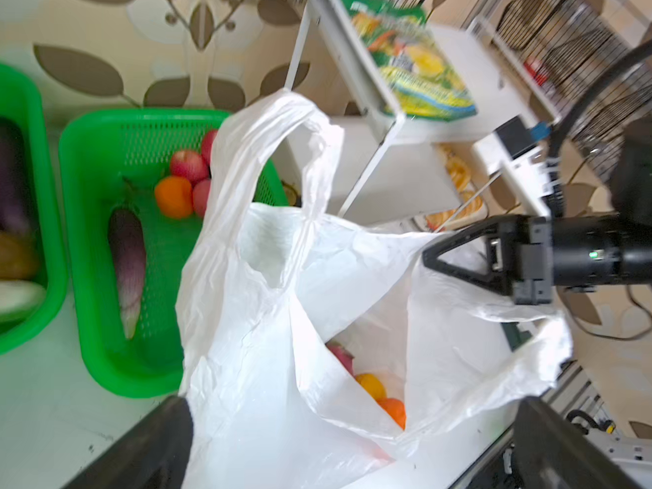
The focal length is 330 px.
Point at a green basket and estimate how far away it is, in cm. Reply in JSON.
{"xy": [115, 146], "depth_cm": 49.4}
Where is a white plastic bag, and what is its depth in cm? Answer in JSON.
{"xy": [327, 289], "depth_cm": 30.5}
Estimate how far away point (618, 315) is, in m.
0.681
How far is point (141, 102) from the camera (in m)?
0.584
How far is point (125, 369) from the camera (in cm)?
36.1
